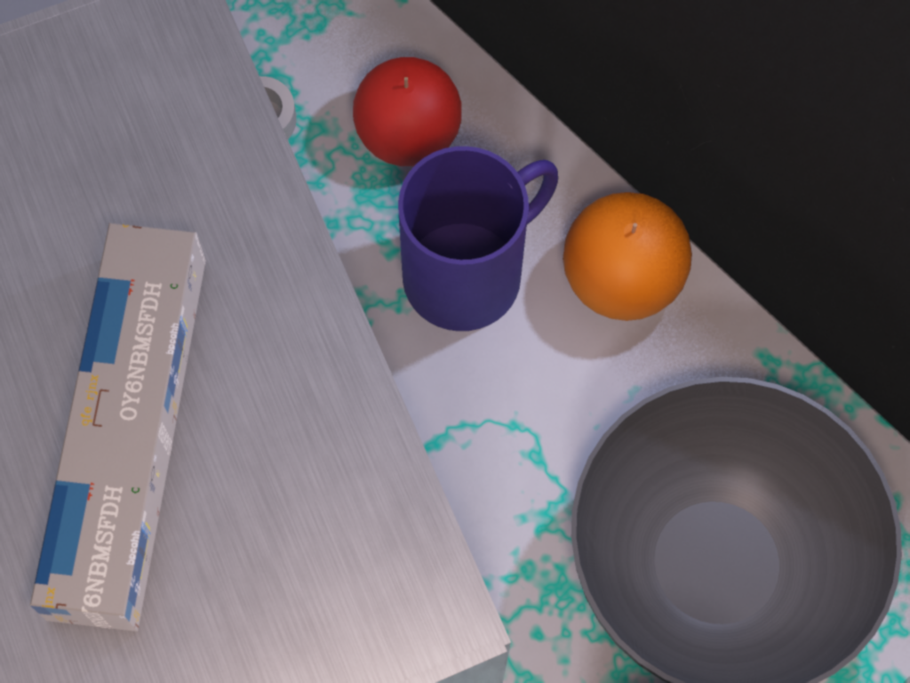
(1) Give your best guess for how wide the mug is. Round it.
Solution: The mug: about 8 centimeters.
(2) What's the actual width across the box? Round it.
Solution: Probably around 5 centimeters.
(3) Distance of the bowl at (736, 535) relative to the box at (120, 429)? Round it.
Solution: 43 centimeters or so.
